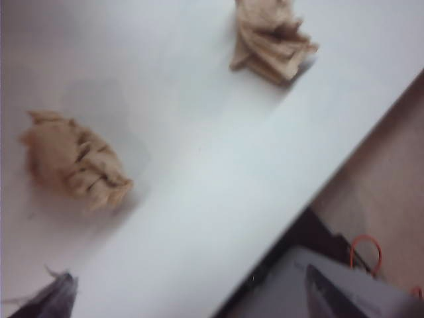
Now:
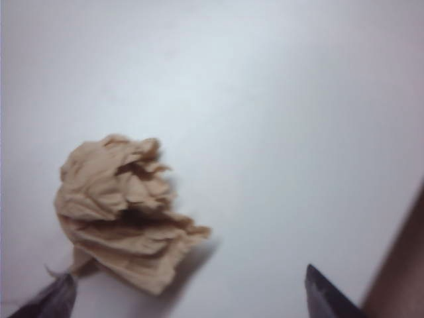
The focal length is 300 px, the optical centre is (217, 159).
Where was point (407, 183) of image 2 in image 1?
out of view
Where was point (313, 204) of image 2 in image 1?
[378, 41]
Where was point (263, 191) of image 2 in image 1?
[347, 28]
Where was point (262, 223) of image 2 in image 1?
[344, 49]
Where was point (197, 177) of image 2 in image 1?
[306, 11]
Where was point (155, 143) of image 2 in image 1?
out of view
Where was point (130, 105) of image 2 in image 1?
out of view
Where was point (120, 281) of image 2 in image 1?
[260, 74]
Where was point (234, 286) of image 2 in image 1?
[323, 85]
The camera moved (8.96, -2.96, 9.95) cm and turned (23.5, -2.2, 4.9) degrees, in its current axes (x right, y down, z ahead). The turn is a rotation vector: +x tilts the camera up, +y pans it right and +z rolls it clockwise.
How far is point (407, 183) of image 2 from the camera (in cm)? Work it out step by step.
Match in image 1: out of view, so can't triangulate
Estimated depth ≈ 20.1 cm
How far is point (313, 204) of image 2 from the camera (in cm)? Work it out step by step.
Match in image 1: (378, 41)
Lens distortion: small
Without the rotation = (378, 41) rotated by (-23.5, 2.2, -4.9) degrees = (375, 156)
Disparity in x = 375 - 313 = 62 px
Pixels from centre = 375 - 217 = 158 px
Depth = (focal length * move right - pixels from centre * move ahead) / disparity = (300 * 8.96 - 158 * 9.95) / 62 = (2688 - 1572.1) / 62 = 1115.9 / 62 = 18.0 cm
